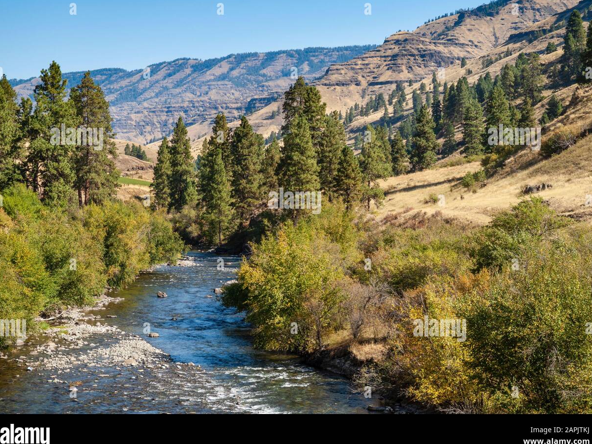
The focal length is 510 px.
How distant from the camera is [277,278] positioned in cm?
3773

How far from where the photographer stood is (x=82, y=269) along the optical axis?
44.0 meters

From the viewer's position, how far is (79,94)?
235 feet

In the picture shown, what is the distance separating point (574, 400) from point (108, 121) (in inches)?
2961

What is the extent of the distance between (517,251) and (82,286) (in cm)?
3444

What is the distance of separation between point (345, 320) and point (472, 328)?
1689cm

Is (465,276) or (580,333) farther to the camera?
(465,276)

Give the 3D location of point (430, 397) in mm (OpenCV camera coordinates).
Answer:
(6433, 8400, 24541)

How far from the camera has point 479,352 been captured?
65.7 feet

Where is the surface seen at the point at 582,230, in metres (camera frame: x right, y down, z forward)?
(21.85, 0.66, 39.05)

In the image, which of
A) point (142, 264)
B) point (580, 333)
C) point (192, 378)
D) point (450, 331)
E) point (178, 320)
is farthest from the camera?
point (142, 264)

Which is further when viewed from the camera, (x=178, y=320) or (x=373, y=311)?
(x=178, y=320)

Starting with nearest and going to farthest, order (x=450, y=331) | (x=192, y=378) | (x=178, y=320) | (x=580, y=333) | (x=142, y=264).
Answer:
(x=580, y=333) < (x=450, y=331) < (x=192, y=378) < (x=178, y=320) < (x=142, y=264)

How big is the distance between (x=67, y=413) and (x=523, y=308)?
21.2 meters

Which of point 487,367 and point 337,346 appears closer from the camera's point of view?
point 487,367

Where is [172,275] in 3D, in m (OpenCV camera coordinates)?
(-16.74, 7.28, 69.18)

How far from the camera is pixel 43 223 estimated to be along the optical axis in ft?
156

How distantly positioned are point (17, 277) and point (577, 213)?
48864 mm

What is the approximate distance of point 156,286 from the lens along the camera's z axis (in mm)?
61740

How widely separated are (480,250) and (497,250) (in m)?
2.04

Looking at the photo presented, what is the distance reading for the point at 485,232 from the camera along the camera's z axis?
122 feet

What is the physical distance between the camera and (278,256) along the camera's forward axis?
39.4m

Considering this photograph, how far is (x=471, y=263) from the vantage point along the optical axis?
34110 mm
